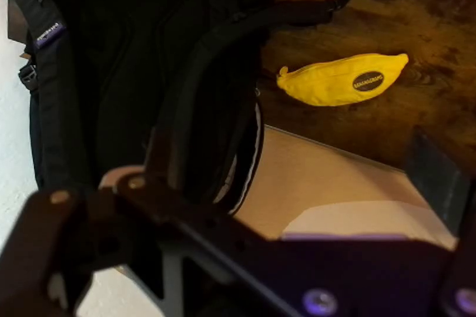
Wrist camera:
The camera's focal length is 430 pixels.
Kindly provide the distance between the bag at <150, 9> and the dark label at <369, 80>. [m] approximately 0.371 m
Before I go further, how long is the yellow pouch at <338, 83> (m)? approximately 0.190 m
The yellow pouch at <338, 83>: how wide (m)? approximately 0.075 m
